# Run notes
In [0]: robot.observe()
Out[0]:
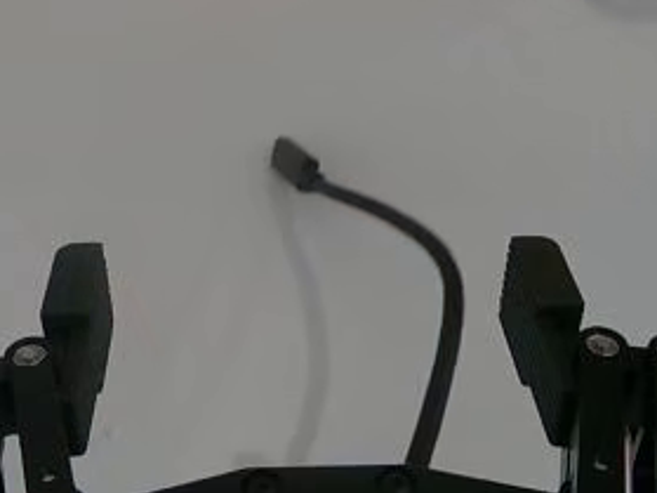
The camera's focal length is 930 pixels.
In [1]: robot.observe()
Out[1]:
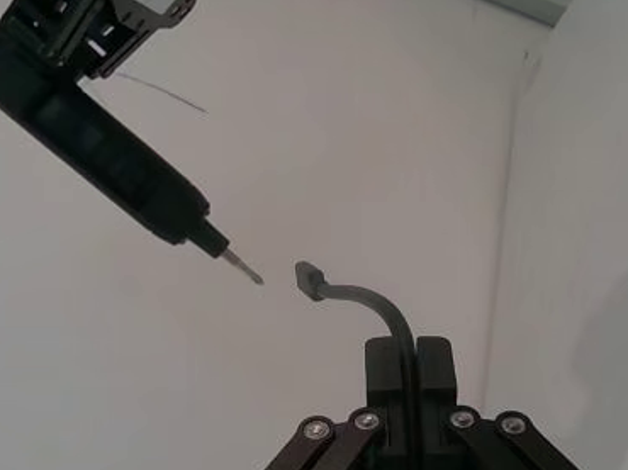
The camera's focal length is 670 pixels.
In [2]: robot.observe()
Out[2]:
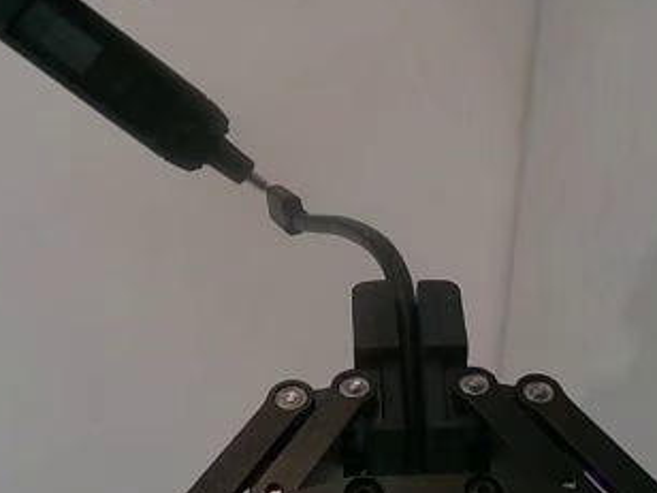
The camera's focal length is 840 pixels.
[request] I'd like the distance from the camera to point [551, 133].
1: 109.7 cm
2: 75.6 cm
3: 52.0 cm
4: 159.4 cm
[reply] 2
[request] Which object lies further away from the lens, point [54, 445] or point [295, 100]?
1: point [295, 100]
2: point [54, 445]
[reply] 1
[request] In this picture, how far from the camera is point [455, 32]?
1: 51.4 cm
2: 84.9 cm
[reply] 2
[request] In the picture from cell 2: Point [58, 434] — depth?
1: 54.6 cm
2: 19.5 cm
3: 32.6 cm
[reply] 1
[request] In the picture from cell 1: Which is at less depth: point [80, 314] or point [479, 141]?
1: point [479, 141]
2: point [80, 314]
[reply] 2
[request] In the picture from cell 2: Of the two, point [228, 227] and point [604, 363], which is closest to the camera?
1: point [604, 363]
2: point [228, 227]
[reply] 1
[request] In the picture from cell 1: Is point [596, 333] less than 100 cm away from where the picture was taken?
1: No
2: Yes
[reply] 2
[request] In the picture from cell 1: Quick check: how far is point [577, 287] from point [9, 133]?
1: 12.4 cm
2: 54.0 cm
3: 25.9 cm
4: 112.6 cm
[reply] 2
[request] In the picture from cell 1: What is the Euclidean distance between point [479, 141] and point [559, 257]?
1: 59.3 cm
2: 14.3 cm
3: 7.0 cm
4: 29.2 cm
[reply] 4
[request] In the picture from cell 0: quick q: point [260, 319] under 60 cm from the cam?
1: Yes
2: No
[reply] 1
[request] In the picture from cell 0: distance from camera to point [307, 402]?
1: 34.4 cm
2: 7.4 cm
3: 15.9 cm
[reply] 1
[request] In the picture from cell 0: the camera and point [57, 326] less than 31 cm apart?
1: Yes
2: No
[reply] 1
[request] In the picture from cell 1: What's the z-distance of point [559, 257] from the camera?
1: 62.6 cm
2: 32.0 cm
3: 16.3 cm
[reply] 1
